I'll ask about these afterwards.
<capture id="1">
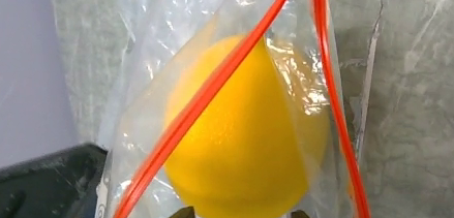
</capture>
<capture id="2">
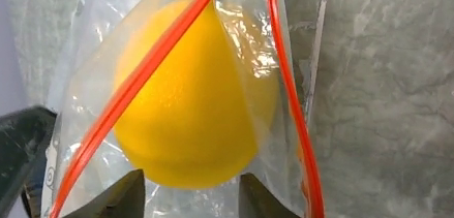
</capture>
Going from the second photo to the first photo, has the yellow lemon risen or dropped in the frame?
dropped
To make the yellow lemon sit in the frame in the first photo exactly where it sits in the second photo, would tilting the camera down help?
yes
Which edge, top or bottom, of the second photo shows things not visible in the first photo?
bottom
